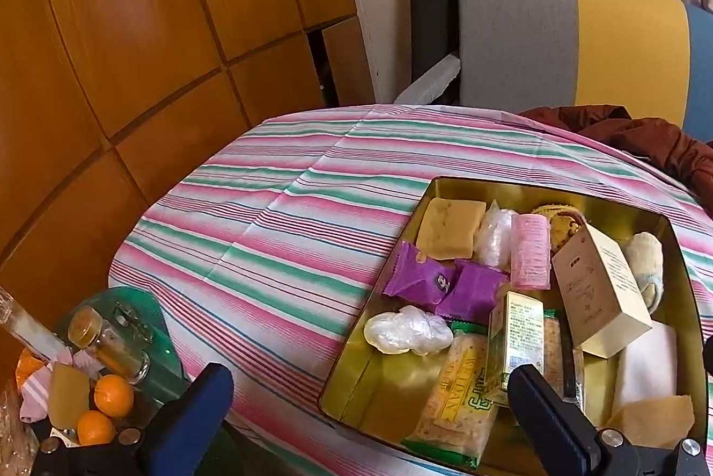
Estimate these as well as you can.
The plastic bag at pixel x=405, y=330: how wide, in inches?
1.4

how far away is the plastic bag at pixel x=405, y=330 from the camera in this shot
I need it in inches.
9.3

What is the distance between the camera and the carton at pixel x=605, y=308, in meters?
0.188

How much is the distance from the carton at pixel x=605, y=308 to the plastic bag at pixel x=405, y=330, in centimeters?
15.0

